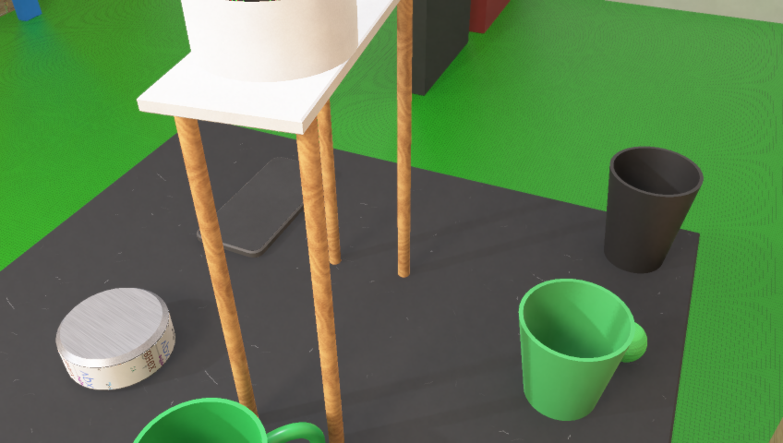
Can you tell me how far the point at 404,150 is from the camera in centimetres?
55.6

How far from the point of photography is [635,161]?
0.64m

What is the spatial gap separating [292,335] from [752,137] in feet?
7.44

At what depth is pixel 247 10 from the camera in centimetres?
31.9

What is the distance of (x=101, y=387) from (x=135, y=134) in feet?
6.78

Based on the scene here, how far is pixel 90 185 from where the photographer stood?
2.20m

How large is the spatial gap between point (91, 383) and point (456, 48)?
8.287ft

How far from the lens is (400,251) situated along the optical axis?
62.3cm

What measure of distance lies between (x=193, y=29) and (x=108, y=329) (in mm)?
296

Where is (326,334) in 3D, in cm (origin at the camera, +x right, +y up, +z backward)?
(-3.9, -6.9, -42.6)

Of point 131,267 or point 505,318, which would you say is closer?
point 505,318

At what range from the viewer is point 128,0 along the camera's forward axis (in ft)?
11.23

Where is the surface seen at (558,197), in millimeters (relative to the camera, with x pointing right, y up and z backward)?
(505, 71, -2131)

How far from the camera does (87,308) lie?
0.56 meters

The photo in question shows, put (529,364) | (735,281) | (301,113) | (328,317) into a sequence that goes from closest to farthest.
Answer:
(301,113) < (328,317) < (529,364) < (735,281)

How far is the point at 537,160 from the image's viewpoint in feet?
7.53

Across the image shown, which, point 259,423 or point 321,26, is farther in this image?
point 259,423
